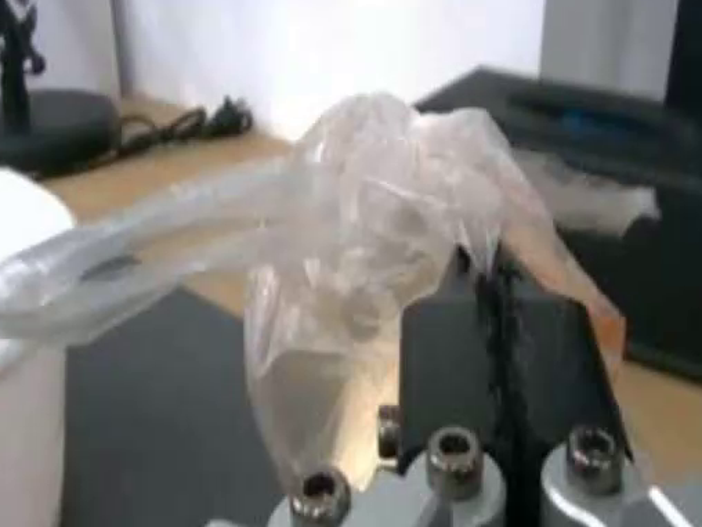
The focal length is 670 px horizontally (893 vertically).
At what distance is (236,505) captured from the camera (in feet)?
0.989

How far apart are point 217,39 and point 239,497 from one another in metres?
0.516

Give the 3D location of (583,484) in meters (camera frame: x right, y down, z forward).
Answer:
(0.032, 0.023, 0.088)

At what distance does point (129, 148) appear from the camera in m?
0.662

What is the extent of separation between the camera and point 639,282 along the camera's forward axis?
1.187 ft

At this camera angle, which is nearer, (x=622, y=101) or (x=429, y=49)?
(x=622, y=101)

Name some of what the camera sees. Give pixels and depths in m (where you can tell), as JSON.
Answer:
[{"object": "small clear knotted bag", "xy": [365, 201]}, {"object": "black box", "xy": [680, 277], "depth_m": 0.349}]

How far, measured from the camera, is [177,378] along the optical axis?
37.7 cm

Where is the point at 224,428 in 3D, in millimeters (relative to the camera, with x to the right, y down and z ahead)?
(-63, 62, 344)

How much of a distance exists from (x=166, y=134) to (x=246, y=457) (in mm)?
409

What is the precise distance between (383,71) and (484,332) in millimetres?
513

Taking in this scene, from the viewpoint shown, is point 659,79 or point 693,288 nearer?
point 693,288

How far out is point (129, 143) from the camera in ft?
2.176

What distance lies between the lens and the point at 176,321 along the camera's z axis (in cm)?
42.4

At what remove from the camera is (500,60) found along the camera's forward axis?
533 millimetres

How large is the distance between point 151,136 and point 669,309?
495 millimetres

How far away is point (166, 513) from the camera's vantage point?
0.982ft

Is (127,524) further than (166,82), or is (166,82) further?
(166,82)
